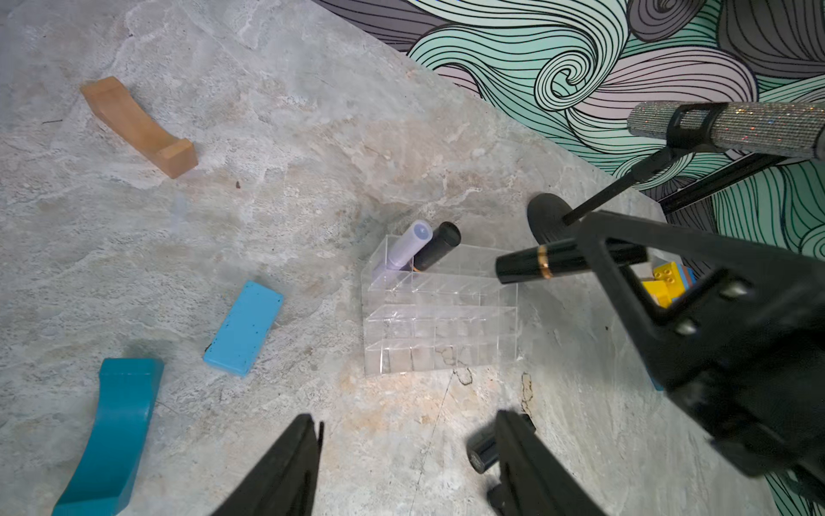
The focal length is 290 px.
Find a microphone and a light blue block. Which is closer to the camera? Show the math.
Microphone: pixel (746, 130), depth ≈ 26.5 cm
Light blue block: pixel (233, 350), depth ≈ 19.3 cm
Depths: 19.3 < 26.5
Closer to the camera: light blue block
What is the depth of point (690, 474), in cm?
39.8
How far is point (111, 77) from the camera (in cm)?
22.7
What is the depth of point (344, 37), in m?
0.41
